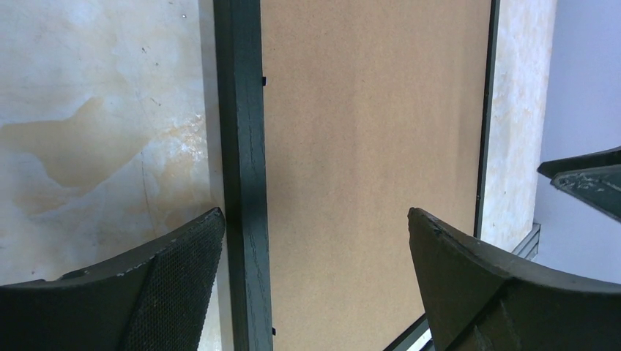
Prompt: How far away from the viewer does the point at (150, 15) sit? Use cm.
Response: 12.2 cm

Prompt: What's the straight distance from the point at (212, 277) over to the point at (477, 127)? Use cm.
Response: 34.7 cm

Prompt: Would you say the point at (212, 277) is behind the point at (36, 183), depth-wise, from the camera's view? Write 1 for yes and 0 for no.
Response: 1

